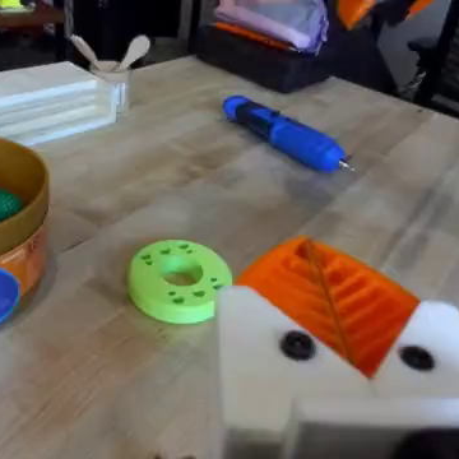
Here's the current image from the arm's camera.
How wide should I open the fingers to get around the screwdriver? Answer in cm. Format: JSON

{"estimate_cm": 4.3}

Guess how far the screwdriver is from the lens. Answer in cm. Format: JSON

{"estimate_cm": 60.1}

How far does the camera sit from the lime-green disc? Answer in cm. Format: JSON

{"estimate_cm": 41.3}

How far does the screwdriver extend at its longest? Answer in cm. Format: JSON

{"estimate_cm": 21.0}

